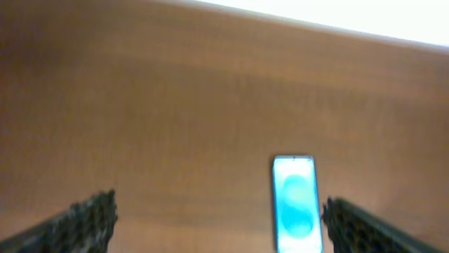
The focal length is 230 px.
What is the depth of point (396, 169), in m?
0.42
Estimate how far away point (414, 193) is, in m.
0.42
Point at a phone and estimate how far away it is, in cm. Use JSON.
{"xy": [297, 206], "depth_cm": 37.6}
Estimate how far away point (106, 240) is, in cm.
8.9
